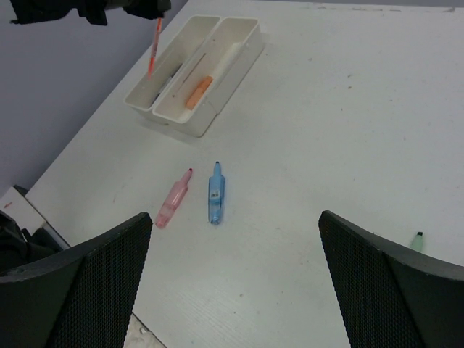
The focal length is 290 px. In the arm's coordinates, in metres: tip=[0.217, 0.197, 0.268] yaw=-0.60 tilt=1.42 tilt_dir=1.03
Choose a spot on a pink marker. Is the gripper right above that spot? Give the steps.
Pink marker: pixel (171, 203)
Going straight down, the gripper lands at: (312, 289)
Offset right in the image ≈ -0.215 m
Offset up in the image ≈ 0.149 m
Image right, in the arm's axes = (cos(yaw), sin(yaw)) = (cos(-0.60), sin(-0.60)) = (0.825, -0.565)
Image up, in the arm's axes = (-sin(yaw), cos(yaw)) = (0.565, 0.825)
Move = offset right · image right + offset up · image up = -0.215 · (0.825, -0.565) + 0.149 · (0.565, 0.825) = (-0.093, 0.244) m
Target = tip + move = (0.217, 0.197) + (-0.093, 0.244) = (0.124, 0.441) m
Length of the move = √((-0.093)² + 0.244²) = 0.261 m
Lined up (within 0.02 m)? 0.261 ≥ 0.02, so no
